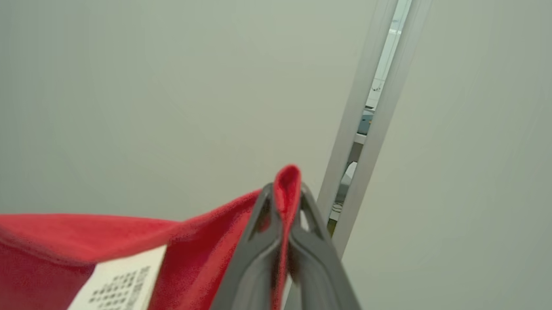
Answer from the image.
pixel 140,6 vs pixel 461,186 nearer camera = pixel 461,186
larger camera distance pixel 412,296 or pixel 77,78 = pixel 77,78
lens-to-pixel 375,286 distance (millimeters) = 655
camera-to-pixel 409,303 distance (millimeters) = 638
camera depth of pixel 233,24 (millimeters) = 685
